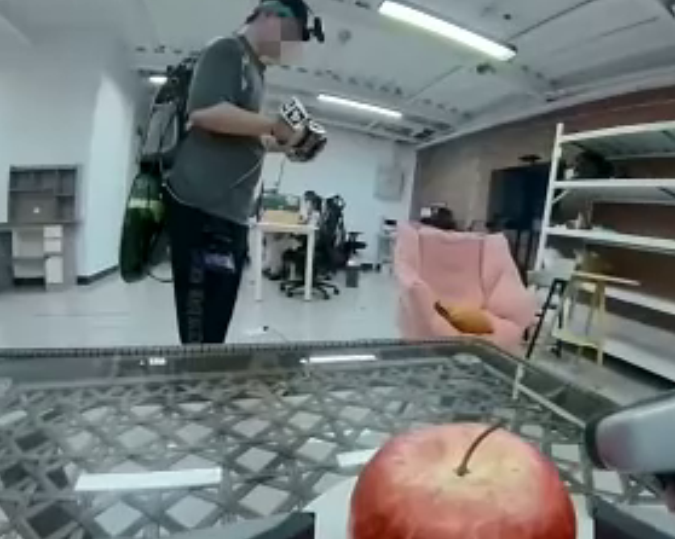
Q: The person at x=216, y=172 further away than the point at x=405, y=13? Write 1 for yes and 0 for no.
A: 0
